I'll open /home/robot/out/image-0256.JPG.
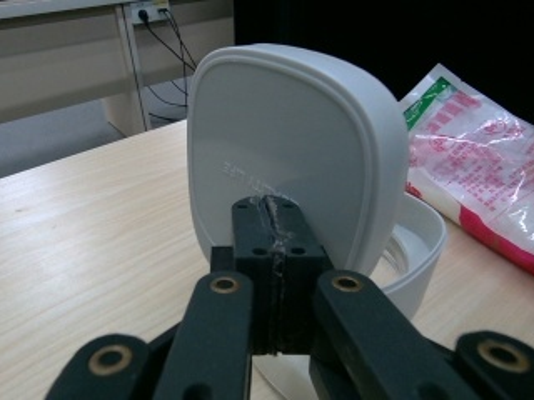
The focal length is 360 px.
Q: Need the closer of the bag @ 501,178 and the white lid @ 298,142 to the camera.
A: the white lid
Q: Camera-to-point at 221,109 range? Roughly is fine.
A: 14 cm
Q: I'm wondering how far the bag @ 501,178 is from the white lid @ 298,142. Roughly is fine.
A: 25 cm
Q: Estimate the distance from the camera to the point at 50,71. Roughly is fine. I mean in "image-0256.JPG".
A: 137 cm
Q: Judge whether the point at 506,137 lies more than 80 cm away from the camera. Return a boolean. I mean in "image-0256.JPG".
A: false
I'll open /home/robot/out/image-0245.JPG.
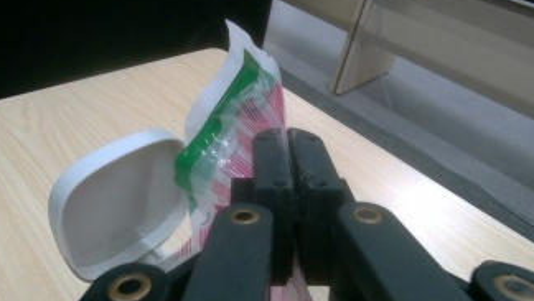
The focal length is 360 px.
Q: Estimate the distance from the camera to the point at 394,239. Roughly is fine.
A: 6 cm
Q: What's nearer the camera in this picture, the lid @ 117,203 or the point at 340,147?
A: the lid @ 117,203
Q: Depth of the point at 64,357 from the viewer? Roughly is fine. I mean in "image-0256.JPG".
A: 21 cm
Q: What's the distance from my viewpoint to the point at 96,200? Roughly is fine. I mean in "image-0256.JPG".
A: 35 cm
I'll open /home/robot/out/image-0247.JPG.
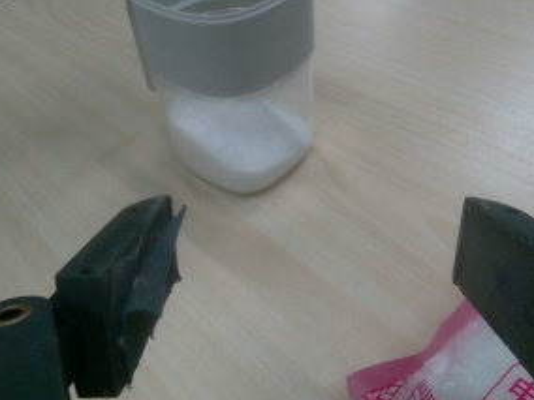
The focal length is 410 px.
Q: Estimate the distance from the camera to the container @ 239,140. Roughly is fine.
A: 21 cm
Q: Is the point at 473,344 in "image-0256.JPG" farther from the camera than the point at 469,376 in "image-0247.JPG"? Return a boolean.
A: false
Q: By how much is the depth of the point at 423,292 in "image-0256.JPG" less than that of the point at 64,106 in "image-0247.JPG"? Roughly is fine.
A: 16 cm
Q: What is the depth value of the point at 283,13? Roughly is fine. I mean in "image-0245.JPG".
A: 272 cm
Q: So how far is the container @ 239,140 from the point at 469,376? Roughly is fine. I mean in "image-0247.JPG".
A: 14 cm
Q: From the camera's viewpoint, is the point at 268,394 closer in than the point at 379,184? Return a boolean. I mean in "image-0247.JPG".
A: true
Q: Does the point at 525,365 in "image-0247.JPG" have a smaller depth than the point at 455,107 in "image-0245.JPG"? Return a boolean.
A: true
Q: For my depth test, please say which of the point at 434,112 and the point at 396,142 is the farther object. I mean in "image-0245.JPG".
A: the point at 434,112
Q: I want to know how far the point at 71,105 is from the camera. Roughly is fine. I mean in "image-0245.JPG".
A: 45 cm
